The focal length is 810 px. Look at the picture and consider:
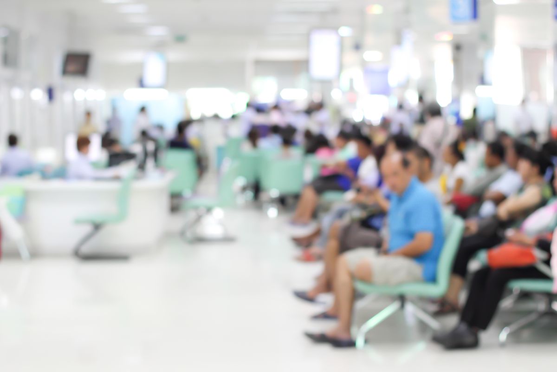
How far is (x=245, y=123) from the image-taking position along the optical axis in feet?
51.9

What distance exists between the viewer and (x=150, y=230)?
862 cm

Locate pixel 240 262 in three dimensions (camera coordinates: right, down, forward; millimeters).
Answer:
(-385, 768, 8102)

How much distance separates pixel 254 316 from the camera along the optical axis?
19.1ft

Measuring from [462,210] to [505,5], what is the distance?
2.52 metres

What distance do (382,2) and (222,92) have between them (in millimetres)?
15757

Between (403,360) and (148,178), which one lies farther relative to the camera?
(148,178)

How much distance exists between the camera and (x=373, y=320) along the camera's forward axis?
5.30 metres

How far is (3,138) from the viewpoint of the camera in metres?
15.5

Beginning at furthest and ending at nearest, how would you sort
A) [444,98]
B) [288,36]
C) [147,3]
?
[288,36] > [147,3] > [444,98]

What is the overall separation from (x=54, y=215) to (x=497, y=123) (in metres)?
4.74

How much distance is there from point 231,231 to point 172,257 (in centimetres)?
210

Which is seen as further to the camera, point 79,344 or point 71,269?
point 71,269

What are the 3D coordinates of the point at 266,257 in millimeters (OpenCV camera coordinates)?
(-128, 746, 8383)

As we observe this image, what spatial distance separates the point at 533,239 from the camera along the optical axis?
5.18 metres

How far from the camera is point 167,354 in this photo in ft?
15.8

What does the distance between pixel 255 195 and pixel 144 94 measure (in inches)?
716

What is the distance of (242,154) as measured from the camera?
12.7m

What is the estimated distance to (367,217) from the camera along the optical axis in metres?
6.55

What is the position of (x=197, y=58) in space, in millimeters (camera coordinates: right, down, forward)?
(-2885, -4496, 28531)

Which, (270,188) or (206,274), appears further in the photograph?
(270,188)

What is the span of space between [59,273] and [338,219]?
2.64 meters

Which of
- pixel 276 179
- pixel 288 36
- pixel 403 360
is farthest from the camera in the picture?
pixel 288 36
